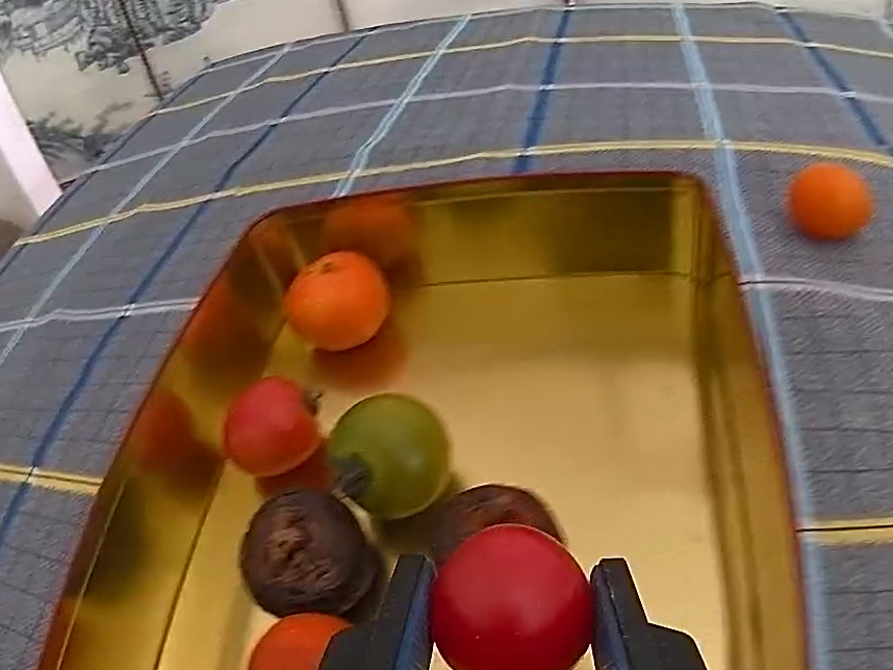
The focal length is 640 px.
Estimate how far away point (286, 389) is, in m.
0.199
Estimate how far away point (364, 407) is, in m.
0.180
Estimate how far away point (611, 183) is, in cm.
21.6
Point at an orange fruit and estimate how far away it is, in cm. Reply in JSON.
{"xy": [831, 203], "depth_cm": 23.6}
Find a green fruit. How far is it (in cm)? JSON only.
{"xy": [391, 452], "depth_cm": 17.5}
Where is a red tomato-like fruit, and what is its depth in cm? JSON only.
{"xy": [513, 597], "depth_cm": 10.2}
